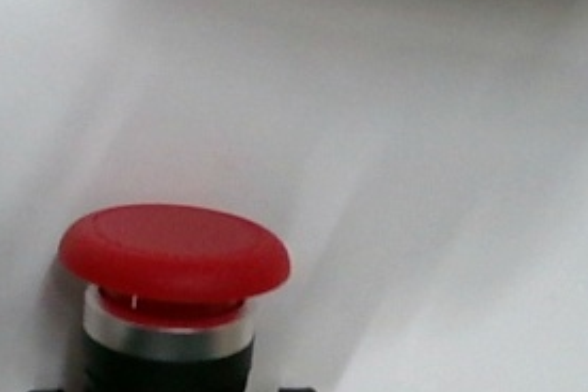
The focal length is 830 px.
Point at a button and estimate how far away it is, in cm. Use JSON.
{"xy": [173, 250], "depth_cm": 13.2}
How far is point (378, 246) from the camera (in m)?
0.162
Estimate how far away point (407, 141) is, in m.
0.160
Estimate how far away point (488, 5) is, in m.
0.158
